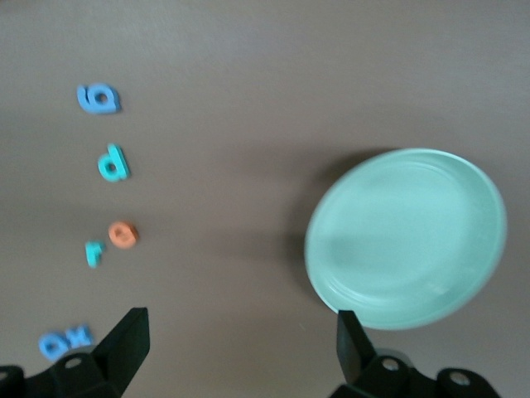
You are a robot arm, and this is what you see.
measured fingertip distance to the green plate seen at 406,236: 23.6cm
